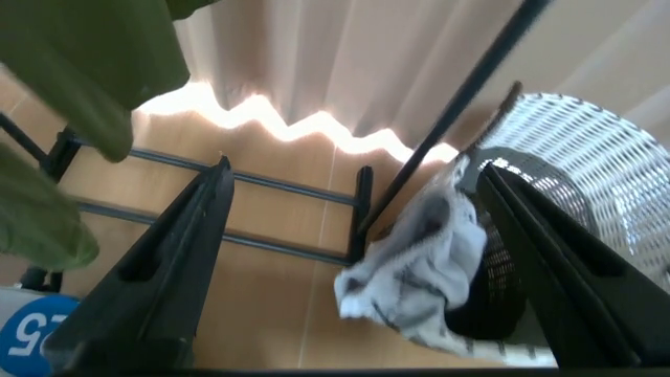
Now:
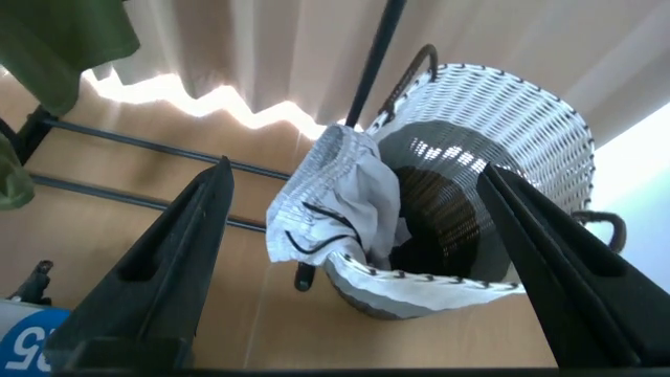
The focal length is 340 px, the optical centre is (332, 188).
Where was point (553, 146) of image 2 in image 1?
[626, 175]
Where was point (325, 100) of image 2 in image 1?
[365, 114]
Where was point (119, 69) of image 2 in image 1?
hidden
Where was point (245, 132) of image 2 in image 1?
[278, 145]
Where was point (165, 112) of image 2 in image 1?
[195, 124]
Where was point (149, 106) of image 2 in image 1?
[178, 117]
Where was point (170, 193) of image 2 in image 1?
hidden
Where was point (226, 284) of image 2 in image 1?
[269, 312]
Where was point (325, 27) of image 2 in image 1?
[373, 40]
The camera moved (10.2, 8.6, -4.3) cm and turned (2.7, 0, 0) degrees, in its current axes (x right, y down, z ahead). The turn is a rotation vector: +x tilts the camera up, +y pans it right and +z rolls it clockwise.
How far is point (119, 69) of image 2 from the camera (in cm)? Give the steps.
In image 1: hidden, so can't triangulate
Depth by eye ≈ 86.8 cm
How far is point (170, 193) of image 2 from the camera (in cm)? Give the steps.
In image 1: hidden, so can't triangulate
Depth by eye ≈ 81.5 cm
